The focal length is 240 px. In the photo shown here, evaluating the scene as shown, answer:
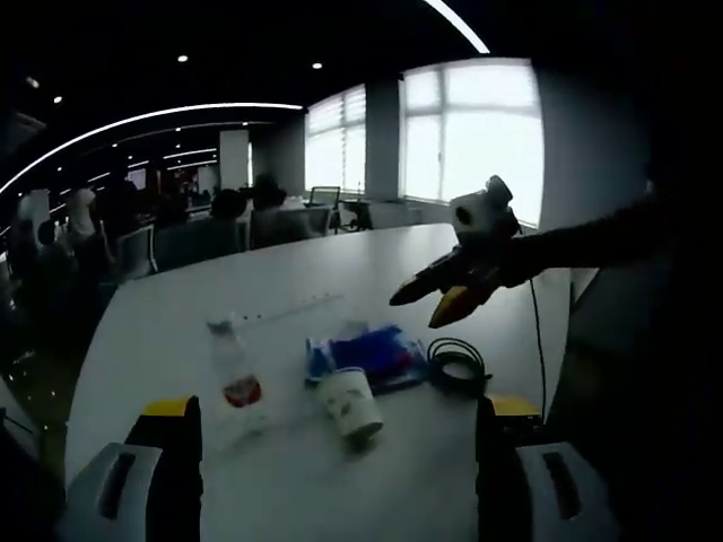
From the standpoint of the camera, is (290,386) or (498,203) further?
(290,386)

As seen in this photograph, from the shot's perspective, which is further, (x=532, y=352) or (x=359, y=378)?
(x=532, y=352)

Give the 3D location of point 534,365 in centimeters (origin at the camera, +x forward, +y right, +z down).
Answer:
(35.6, 35.8, 15.8)

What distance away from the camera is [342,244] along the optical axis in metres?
1.00

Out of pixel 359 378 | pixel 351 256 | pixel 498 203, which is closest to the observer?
pixel 498 203

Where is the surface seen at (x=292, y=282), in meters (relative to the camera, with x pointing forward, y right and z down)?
(0.688, -0.181, -0.007)

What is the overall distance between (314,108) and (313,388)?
16.321 ft

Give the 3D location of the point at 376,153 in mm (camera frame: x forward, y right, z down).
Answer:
(2952, 317, -1825)

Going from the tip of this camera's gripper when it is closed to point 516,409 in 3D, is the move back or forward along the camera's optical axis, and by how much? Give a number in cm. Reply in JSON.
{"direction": "back", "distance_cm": 5.1}

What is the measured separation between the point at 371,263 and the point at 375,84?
3.19 metres

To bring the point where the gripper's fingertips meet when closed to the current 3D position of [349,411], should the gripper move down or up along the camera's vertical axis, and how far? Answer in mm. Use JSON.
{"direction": "down", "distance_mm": 110}

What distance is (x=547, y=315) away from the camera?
1.687ft

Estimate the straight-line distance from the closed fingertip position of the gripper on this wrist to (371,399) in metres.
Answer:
0.20

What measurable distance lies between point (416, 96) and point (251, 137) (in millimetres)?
3892

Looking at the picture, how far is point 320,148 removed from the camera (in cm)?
394.8

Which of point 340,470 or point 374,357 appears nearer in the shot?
point 340,470

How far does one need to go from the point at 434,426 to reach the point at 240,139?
581.0cm

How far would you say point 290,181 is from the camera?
4.74 metres

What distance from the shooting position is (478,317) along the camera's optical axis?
51.0cm

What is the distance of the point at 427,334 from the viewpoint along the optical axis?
46.3 cm

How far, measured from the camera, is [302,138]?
4106 mm

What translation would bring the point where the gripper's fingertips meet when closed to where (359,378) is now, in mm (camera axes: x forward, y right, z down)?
(192, 11, 80)

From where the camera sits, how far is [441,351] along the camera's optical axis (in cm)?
42.2

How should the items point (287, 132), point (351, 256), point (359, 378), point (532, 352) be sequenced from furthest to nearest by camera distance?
point (287, 132), point (351, 256), point (532, 352), point (359, 378)

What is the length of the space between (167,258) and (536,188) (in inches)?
113.24

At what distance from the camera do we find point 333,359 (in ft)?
1.29

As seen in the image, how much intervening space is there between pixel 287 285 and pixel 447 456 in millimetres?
586
